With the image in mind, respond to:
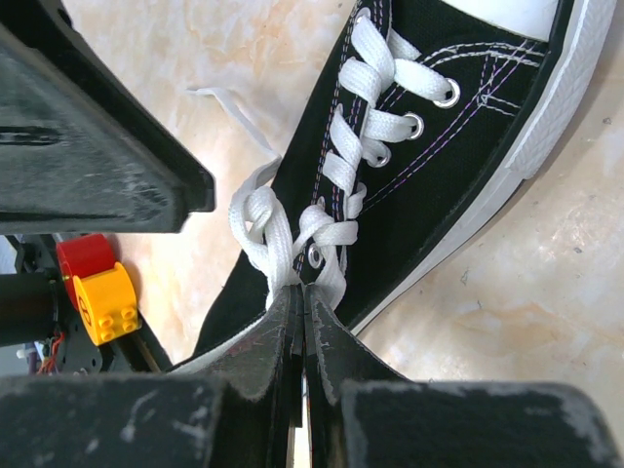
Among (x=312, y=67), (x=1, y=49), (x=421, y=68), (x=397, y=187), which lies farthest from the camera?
(x=312, y=67)

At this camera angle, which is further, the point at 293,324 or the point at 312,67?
the point at 312,67

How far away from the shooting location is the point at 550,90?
0.126 metres

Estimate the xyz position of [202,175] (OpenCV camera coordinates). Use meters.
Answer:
(-0.036, -0.019, 0.140)

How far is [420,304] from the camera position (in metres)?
0.178

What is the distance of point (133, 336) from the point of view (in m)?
0.331

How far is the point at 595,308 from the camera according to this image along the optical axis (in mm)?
139

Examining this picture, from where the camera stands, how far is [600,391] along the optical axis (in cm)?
13.9

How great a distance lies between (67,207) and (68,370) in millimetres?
324

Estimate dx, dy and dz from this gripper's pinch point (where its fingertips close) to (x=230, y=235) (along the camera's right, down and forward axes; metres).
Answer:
(-0.045, -0.021, 0.104)

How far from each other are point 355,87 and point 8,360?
0.532 metres

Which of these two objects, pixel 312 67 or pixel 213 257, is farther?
pixel 213 257

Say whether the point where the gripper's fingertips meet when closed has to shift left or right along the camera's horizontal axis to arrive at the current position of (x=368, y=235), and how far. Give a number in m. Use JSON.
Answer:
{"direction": "right", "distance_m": 0.025}

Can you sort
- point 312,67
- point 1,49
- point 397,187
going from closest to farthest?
1. point 1,49
2. point 397,187
3. point 312,67

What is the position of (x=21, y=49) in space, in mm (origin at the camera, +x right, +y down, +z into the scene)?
(-72, -46, 104)

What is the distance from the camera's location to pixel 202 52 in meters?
0.270

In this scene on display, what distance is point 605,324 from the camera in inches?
5.42

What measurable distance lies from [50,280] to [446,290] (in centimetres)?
35.6

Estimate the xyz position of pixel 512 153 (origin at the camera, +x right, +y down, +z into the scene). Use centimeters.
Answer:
(6.4, -2.6, 13.4)

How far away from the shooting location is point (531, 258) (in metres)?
0.152

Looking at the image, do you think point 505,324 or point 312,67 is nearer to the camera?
point 505,324

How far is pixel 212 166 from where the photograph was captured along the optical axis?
264 mm

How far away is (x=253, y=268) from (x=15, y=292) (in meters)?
0.275

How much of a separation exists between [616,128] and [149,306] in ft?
0.960

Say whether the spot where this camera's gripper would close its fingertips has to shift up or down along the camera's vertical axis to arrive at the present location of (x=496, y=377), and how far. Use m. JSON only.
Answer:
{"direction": "down", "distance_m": 0.033}

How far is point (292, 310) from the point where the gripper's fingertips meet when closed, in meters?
0.033

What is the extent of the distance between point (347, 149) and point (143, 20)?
0.836 ft
